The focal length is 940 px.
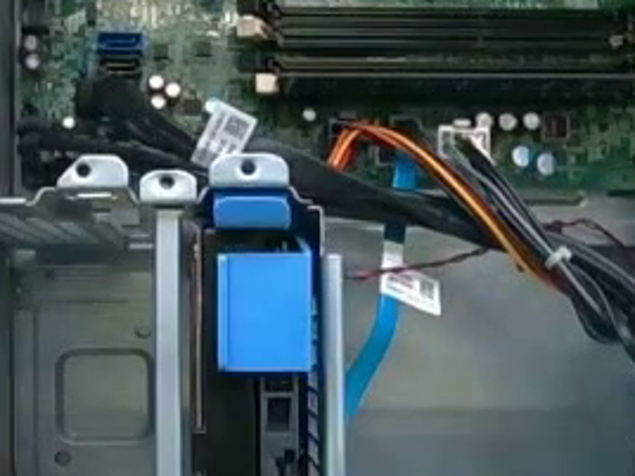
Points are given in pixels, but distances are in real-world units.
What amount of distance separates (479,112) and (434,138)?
0.061 feet

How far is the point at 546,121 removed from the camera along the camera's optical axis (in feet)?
1.174

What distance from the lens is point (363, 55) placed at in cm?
35.3

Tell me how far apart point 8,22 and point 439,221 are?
164mm

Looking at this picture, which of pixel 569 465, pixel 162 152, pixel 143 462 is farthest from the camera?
pixel 569 465

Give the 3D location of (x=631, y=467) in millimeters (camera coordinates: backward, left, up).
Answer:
(-378, -123, -91)

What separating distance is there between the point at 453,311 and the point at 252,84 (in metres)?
0.118

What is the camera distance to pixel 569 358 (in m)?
0.379

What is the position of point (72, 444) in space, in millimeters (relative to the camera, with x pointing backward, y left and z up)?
(-346, 93, -78)

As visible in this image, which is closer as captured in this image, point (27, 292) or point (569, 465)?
point (27, 292)

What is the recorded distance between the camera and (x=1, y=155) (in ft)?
1.003

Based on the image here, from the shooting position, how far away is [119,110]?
0.961 ft

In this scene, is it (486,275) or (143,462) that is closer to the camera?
(143,462)

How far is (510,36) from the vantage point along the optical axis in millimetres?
359

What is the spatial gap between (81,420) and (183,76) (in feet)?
0.442

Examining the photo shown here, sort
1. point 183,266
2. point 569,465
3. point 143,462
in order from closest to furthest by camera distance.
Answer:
point 183,266 → point 143,462 → point 569,465

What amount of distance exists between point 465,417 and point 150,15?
196mm

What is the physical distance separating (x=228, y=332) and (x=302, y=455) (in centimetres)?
3.4

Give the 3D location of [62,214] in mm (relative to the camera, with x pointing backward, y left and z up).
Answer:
(-236, 65, 6)

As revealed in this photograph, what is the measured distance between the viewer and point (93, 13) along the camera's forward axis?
0.345 m

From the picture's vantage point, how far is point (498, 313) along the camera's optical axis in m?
0.377

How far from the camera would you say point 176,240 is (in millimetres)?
208
